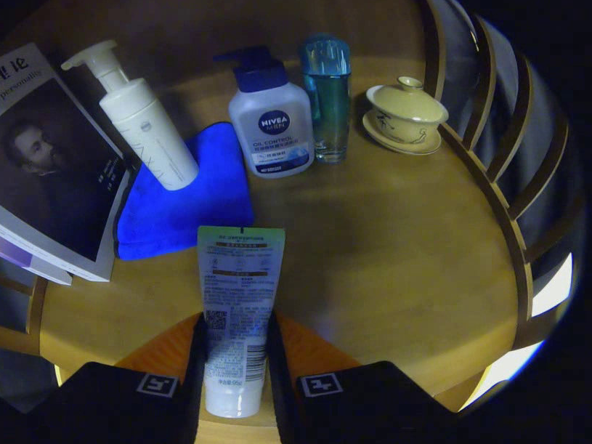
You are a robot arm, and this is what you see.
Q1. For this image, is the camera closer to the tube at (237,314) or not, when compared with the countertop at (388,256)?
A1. yes

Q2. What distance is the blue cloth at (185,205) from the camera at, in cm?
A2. approximately 20.4 cm

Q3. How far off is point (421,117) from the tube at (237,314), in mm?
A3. approximately 215 mm

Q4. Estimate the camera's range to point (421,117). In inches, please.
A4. approximately 6.4 in

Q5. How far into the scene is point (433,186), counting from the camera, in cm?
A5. approximately 20.1 cm

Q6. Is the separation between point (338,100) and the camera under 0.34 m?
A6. yes

